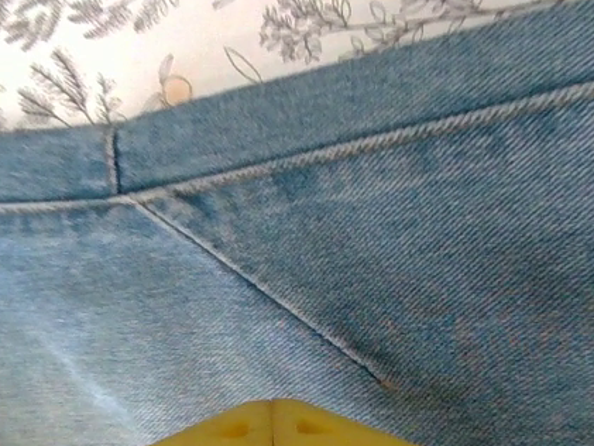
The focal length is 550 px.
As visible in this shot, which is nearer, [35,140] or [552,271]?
[552,271]

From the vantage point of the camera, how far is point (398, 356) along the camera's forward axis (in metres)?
0.142

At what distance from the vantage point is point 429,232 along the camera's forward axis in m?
0.134

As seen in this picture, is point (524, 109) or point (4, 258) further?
point (4, 258)

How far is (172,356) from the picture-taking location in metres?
0.168

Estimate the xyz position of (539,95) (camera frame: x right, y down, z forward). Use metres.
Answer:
(0.051, -0.027, 0.119)

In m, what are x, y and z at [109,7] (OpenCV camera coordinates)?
(-0.054, -0.062, 0.154)

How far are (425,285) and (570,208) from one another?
0.120 feet

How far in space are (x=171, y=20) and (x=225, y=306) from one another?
8.1 centimetres

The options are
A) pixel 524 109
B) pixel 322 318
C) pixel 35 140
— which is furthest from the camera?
pixel 35 140

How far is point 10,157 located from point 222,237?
7.8cm

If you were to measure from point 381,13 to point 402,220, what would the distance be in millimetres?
49

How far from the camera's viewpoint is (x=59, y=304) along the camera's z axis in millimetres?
180

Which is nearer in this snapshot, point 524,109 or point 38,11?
point 524,109

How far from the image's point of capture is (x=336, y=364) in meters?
0.149

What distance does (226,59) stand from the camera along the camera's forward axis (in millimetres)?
145

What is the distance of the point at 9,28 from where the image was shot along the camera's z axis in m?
0.168

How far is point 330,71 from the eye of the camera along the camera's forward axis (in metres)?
0.135

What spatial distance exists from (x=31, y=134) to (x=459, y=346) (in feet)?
0.464

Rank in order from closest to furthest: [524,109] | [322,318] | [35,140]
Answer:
1. [524,109]
2. [322,318]
3. [35,140]

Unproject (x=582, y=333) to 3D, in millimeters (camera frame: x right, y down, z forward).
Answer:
(63, 24, 125)

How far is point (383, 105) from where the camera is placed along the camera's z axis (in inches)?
5.19
